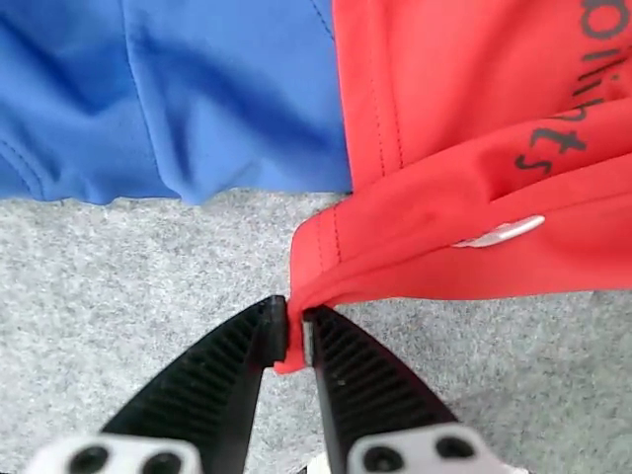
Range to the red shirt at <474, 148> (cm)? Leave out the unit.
13.4
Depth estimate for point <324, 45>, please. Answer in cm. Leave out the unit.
14.0
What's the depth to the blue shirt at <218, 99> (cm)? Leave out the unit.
13.9
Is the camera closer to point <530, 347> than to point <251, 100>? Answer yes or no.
No
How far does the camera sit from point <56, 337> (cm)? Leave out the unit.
18.9
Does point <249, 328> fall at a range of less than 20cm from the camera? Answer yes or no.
Yes
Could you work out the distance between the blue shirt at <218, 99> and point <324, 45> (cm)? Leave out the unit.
3.7
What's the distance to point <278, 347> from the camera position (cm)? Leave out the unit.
12.4
